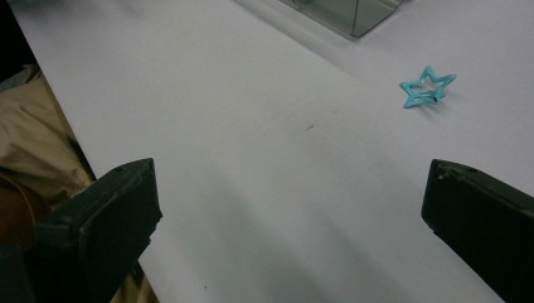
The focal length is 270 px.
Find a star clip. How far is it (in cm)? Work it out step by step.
Position in the image: (428, 97)
Edges: (424, 68), (432, 104)
Size in pixels = √((432 - 424)² + (104 - 68)²) = 37 px
Physical size ≈ 2.3 cm
Depth = focal length × physical size / size in pixels = 270 × 2.3 / 37 = 16.8 cm
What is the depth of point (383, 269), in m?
0.125
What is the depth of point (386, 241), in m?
0.130
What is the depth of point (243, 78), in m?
0.198
